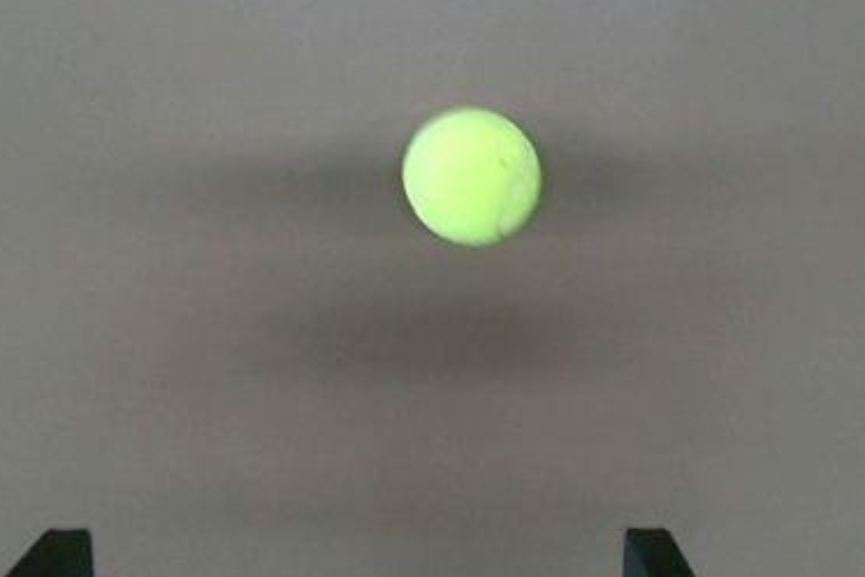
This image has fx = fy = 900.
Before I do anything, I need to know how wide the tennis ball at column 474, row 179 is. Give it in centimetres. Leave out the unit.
6.6

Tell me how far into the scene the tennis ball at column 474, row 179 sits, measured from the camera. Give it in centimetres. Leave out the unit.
41.5

